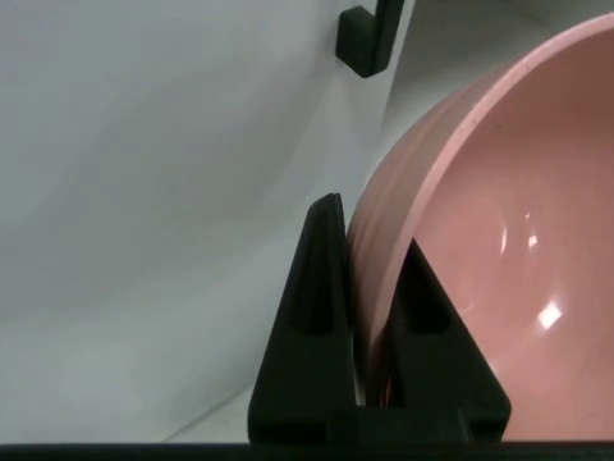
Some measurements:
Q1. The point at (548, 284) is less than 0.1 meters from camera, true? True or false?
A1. False.

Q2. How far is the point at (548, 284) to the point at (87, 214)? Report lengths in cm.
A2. 18.4 centimeters.

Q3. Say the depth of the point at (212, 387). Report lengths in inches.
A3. 17.2 inches.

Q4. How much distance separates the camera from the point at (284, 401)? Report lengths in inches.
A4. 2.6 inches.

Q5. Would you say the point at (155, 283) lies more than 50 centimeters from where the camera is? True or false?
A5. False.

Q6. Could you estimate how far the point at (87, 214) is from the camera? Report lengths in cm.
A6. 17.0 centimeters.

